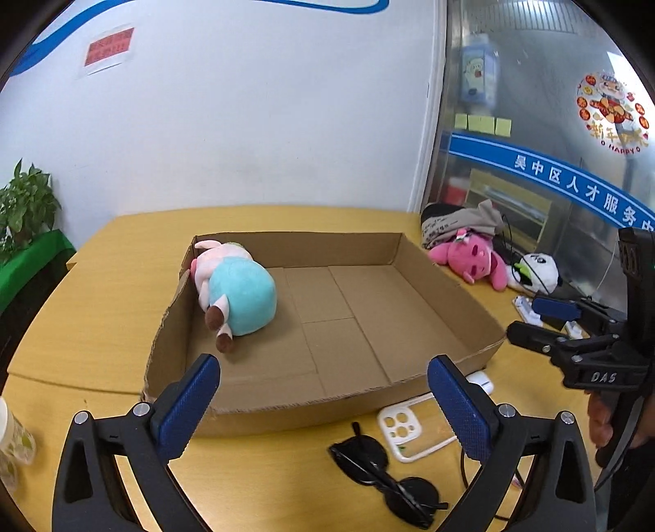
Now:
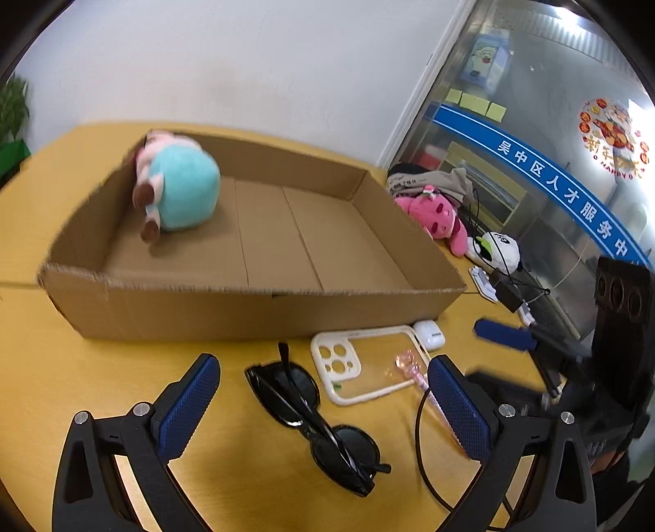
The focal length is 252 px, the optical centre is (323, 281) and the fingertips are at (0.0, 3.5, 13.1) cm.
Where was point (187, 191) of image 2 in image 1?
[250, 306]
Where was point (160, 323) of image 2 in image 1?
[256, 425]
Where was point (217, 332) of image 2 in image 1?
[302, 423]
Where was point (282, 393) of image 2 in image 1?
[357, 461]
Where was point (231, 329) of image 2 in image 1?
[313, 420]
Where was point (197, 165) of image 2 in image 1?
[253, 281]
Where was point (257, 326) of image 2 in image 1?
[334, 414]
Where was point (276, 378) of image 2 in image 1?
[352, 450]
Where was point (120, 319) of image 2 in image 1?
[223, 427]
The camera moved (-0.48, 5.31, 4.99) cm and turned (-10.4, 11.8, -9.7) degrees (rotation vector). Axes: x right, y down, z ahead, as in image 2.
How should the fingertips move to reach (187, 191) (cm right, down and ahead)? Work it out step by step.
In image 1: (250, 306)
Lens distortion: too large to triangulate
Depth ≈ 22.7 cm
Right of the camera ≈ -14.5 cm
Down from the camera ≈ -9.6 cm
Offset = (right, down, depth) - fingertips = (-14.5, -9.6, 22.7) - (0.0, 3.5, 13.1) = (-14.5, -13.1, 9.6) cm
Is that point where the fingertips would close? no
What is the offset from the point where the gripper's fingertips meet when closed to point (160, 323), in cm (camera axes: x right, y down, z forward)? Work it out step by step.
In image 1: (256, 425)
Lens distortion: too large to triangulate
Depth ≈ 15.8 cm
Right of the camera ≈ -12.2 cm
Down from the camera ≈ 3.1 cm
Offset = (right, down, depth) - fingertips = (-12.2, 3.1, 15.8) - (0.0, 3.5, 13.1) = (-12.2, -0.4, 2.7) cm
Is that point where the fingertips would close? no
